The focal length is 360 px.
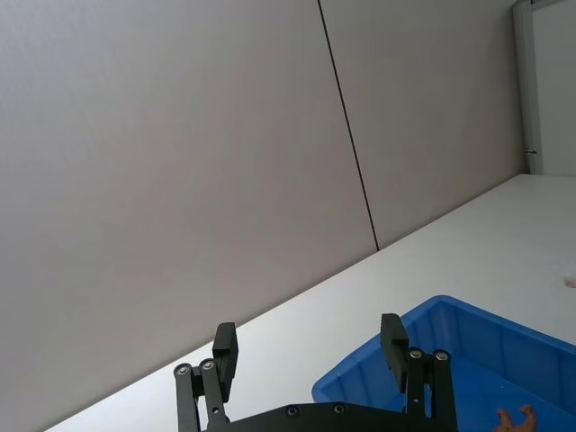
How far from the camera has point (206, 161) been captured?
0.495 meters

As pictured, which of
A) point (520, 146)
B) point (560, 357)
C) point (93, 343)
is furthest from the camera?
point (520, 146)

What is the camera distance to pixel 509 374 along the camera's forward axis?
0.324 metres

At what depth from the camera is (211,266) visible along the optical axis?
0.519 m

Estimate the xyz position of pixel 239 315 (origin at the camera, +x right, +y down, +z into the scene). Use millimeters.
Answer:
(-77, 163, 552)

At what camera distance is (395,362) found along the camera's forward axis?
0.156m

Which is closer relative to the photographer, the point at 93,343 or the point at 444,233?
the point at 93,343

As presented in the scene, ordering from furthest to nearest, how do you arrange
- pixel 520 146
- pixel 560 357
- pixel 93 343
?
pixel 520 146 → pixel 93 343 → pixel 560 357

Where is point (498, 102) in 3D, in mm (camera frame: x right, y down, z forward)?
(432, -225, 728)

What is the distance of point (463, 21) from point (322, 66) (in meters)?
0.316

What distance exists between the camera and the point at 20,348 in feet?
1.390

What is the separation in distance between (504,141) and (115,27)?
2.475 ft

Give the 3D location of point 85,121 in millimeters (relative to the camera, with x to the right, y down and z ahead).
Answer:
(-247, -107, 425)

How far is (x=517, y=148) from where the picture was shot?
0.778 m

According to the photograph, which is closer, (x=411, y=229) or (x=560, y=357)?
(x=560, y=357)

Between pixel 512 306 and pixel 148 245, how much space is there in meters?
0.468

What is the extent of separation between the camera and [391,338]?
0.159 metres

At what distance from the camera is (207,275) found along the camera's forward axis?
519 mm

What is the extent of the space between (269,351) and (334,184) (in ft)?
0.920

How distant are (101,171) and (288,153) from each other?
0.260 metres

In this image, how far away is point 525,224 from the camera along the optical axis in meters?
0.594

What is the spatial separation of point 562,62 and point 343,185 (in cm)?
46.6

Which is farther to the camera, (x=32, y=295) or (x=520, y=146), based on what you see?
(x=520, y=146)
